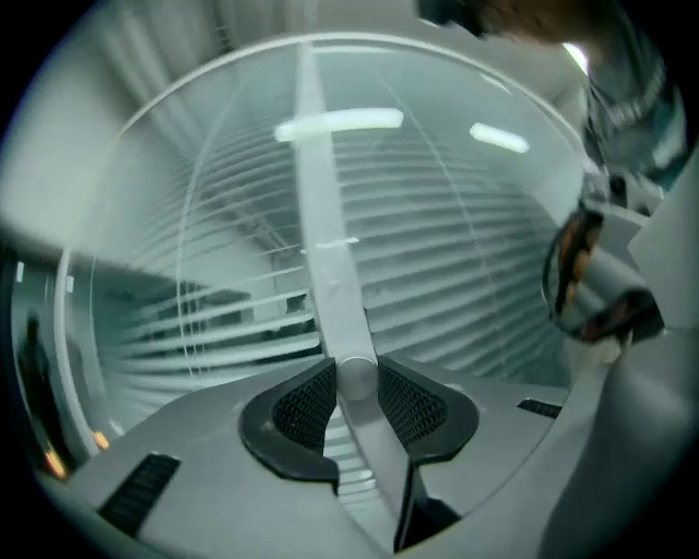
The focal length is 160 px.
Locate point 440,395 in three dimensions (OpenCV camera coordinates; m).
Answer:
(0.037, 0.049, 0.054)

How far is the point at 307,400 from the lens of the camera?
74 millimetres

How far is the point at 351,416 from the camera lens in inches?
3.98

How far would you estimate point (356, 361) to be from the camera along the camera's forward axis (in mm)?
104

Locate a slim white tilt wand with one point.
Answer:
[327, 273]

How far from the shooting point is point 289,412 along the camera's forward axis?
0.188 feet

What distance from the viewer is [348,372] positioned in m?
0.104

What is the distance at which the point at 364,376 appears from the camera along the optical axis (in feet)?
0.341

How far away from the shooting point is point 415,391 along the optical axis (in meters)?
0.068

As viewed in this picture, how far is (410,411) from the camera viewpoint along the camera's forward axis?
6.9cm
